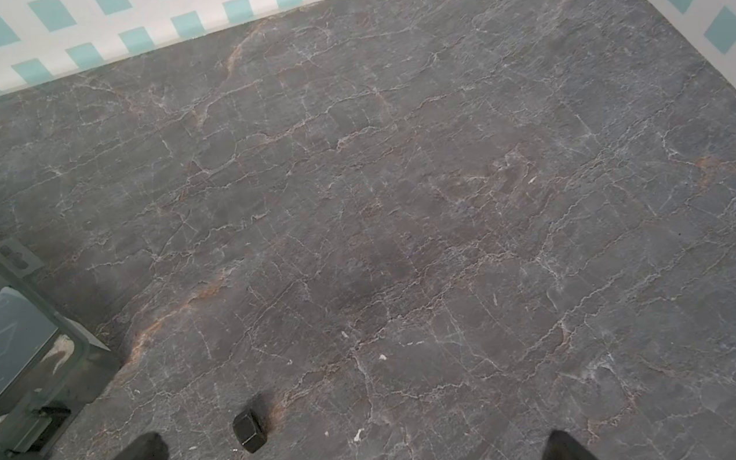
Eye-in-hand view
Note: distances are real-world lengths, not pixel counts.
| distance between pixel (109, 211) and pixel (648, 268) | 420 mm. |
| pixel (648, 268) depth from viewpoint | 276 mm. |
| farther from camera (pixel (115, 265) vs pixel (320, 95)) | Pixel (320, 95). |
| pixel (489, 159) depth (from camera) | 324 mm. |
| direct distance pixel (489, 159)–pixel (320, 95) | 163 mm. |
| pixel (406, 353) z distance from camera | 260 mm. |
| pixel (359, 259) z-depth | 292 mm. |
| distance from pixel (406, 353) to pixel (115, 265) | 237 mm. |
